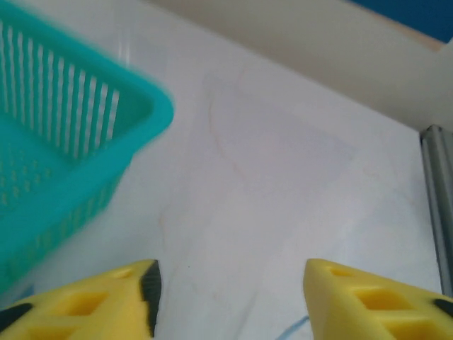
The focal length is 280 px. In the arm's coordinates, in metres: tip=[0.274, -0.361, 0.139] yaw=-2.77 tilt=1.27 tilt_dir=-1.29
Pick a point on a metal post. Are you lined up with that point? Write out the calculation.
Metal post: pixel (439, 205)
Spot straight below the gripper: below the picture
Gap right in the picture ≈ 0.323 m
Gap up in the picture ≈ 0.191 m
Picture right, in the arm's axes = (cos(yaw), sin(yaw)) = (cos(-2.77), sin(-2.77)) = (-0.932, -0.363)
Picture up, in the arm's axes = (-sin(yaw), cos(yaw)) = (0.363, -0.932)
Move = gap right × picture right + gap up × picture up = 0.323 × (-0.932, -0.363) + 0.191 × (0.363, -0.932) = (-0.232, -0.295) m
New position = tip + move = (0.274, -0.361) + (-0.232, -0.295) = (0.042, -0.656) m
Distance to move = √((-0.232)² + (-0.295)²) = 0.375 m
Lined up (within 0.02 m)? 0.375 ≥ 0.02, so no
